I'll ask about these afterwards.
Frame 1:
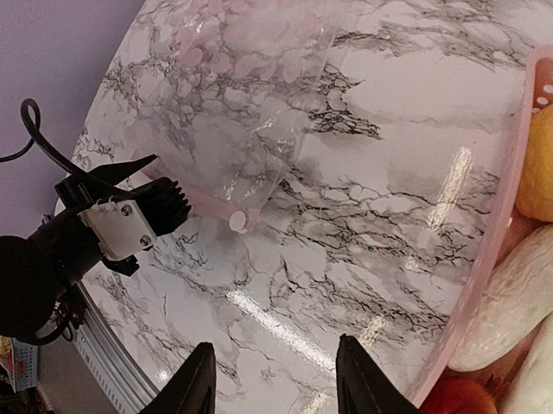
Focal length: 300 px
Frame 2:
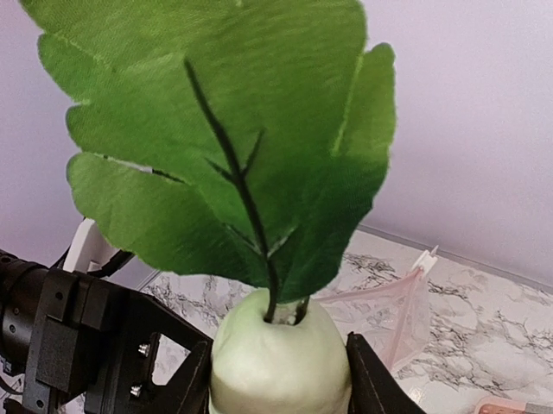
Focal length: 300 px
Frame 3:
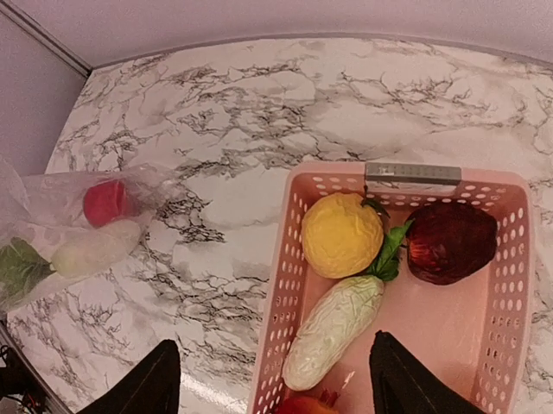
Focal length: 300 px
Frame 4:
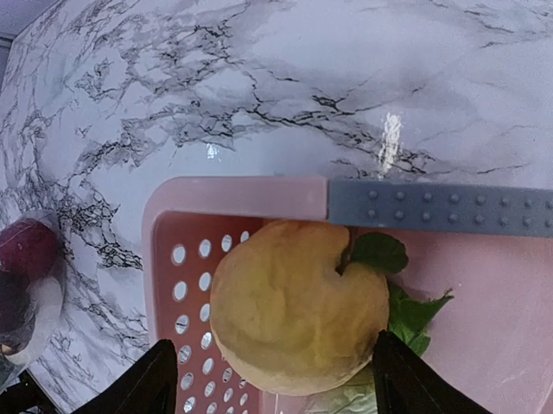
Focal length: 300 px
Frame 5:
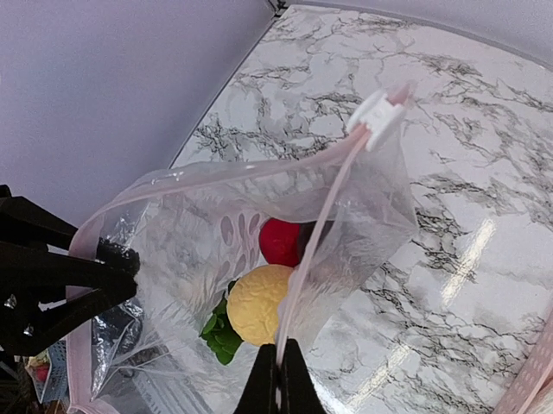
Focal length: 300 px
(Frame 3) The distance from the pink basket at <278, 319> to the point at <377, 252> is 10 cm.
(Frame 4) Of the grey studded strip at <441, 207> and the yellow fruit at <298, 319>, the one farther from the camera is the yellow fruit.
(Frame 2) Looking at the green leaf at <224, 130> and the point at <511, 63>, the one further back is the point at <511, 63>.
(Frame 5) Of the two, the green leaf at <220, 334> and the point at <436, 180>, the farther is the point at <436, 180>.
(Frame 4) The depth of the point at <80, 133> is 25 cm.
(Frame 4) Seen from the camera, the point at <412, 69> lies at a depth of 13 cm.
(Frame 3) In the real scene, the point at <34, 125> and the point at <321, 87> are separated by 70 cm, point to point.
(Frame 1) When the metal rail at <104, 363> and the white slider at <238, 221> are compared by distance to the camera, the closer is the white slider.
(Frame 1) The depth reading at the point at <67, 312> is 44 cm.
